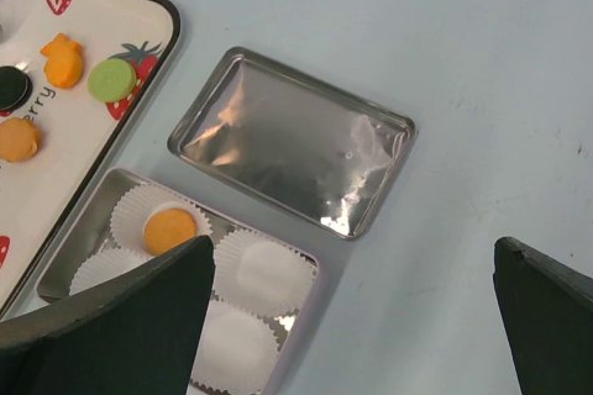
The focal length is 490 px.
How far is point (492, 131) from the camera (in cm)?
40.6
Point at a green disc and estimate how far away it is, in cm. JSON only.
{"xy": [111, 78], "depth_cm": 44.8}
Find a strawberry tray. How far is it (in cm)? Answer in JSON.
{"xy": [12, 206], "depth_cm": 42.3}
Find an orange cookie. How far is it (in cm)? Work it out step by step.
Pixel: (169, 228)
Edge pixels: (144, 241), (191, 216)
Span in pixels = √((191 − 144)² + (241 − 216)²) = 53 px
Physical span ≈ 4.3 cm
Depth = focal length × physical span ÷ span in pixels = 490 × 4.3 ÷ 53 = 39.8 cm
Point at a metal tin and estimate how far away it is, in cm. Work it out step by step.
Pixel: (302, 145)
Edge pixels: (263, 198), (319, 80)
Span in pixels = √((319 − 263)² + (198 − 80)²) = 131 px
Physical span ≈ 11.8 cm
Depth = focal length × physical span ÷ span in pixels = 490 × 11.8 ÷ 131 = 44.1 cm
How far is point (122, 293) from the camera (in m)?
0.097
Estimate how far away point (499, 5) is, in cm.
44.4
